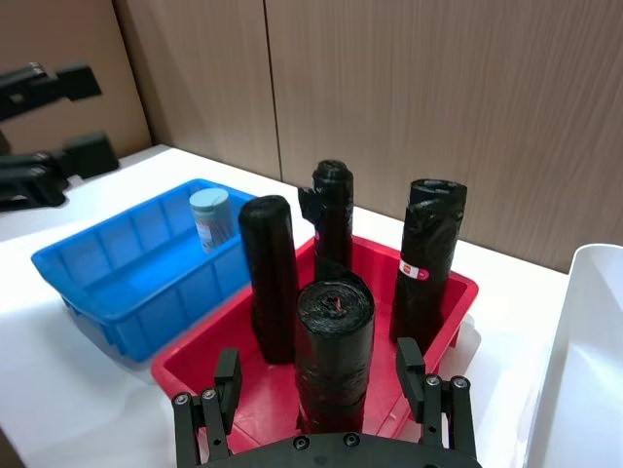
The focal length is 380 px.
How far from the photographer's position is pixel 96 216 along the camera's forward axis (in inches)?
24.65

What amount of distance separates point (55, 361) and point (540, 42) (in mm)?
579

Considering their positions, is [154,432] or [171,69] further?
[171,69]

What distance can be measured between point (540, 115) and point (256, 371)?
39.2 centimetres

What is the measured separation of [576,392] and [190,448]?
356mm

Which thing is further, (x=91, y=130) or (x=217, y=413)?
(x=91, y=130)

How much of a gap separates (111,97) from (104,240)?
45.5 centimetres

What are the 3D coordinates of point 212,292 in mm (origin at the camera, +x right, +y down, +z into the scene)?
(-108, 64, 427)

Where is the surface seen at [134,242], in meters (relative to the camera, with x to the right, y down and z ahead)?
(-0.232, 0.010, 0.507)

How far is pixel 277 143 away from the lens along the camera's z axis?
0.666m

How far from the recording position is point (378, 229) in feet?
1.854

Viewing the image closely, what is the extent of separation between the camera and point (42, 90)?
21.1cm

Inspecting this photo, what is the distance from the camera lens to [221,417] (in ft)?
0.427

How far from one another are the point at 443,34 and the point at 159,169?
1.913ft

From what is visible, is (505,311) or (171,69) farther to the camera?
(171,69)

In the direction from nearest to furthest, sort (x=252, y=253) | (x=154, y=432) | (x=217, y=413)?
(x=217, y=413)
(x=252, y=253)
(x=154, y=432)

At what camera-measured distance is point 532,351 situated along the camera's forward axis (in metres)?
0.373

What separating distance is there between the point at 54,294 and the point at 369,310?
44.0 centimetres

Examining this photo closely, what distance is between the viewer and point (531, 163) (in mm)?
430

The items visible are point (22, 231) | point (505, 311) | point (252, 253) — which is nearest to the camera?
point (252, 253)

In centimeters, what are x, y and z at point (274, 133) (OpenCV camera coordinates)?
(-6.0, -17.4, 65.7)

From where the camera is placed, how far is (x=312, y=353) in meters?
0.203

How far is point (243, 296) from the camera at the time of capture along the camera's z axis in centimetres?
34.9
